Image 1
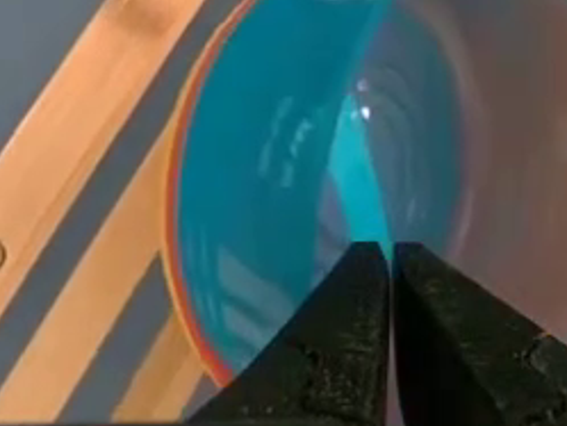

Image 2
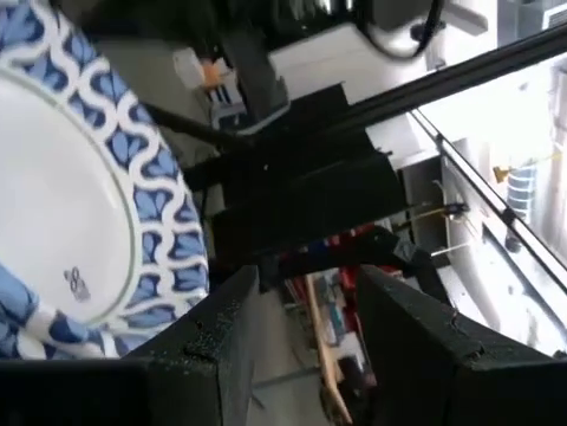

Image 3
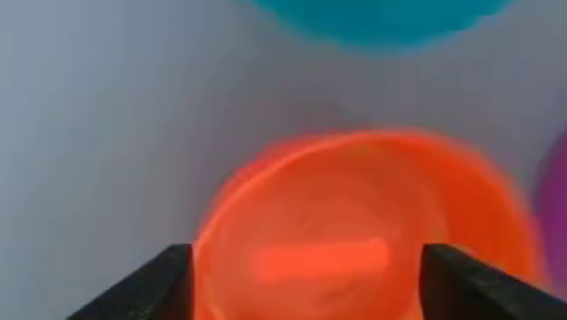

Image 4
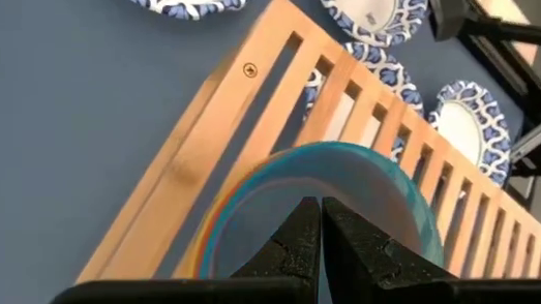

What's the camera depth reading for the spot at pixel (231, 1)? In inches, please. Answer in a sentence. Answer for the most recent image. That's 13.6 inches.
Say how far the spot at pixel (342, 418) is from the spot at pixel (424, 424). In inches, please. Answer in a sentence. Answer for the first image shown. I get 1.2 inches.
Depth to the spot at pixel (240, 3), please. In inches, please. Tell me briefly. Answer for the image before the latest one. 8.4 inches or so.
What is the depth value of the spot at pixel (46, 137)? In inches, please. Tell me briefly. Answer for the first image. Estimated at 7.1 inches.
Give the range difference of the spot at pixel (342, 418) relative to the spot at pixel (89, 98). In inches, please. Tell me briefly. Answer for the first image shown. Estimated -4.8 inches.
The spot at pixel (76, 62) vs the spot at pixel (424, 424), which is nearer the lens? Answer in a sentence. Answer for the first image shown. That would be the spot at pixel (424, 424).
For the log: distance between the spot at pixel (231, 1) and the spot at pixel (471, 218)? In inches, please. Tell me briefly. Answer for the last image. Looks like 12.2 inches.
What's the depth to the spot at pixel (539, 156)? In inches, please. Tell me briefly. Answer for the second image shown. 121.4 inches or so.
